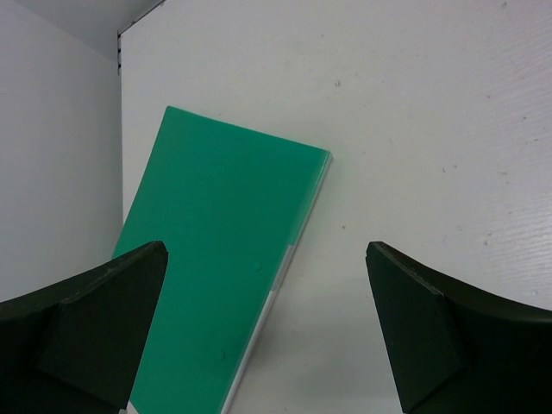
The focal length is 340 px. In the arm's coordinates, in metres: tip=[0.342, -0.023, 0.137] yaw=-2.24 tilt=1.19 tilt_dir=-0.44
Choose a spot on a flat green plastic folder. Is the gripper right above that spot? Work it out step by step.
Flat green plastic folder: at (216, 267)
Going straight down, the gripper lands at: (359, 268)
Error right in the image ≈ -0.132 m
Error up in the image ≈ 0.005 m
Image right, in the arm's axes = (cos(yaw), sin(yaw)) = (cos(-2.24), sin(-2.24)) = (-0.620, -0.784)
Image up, in the arm's axes = (-sin(yaw), cos(yaw)) = (0.784, -0.620)
Move = error right · image right + error up · image up = -0.132 · (-0.620, -0.784) + 0.005 · (0.784, -0.620) = (0.086, 0.100) m
New position = tip + move = (0.342, -0.023) + (0.086, 0.100) = (0.428, 0.077) m
Length of the move = √(0.086² + 0.100²) = 0.132 m
Lined up (within 0.02 m)? 0.132 ≥ 0.02, so no
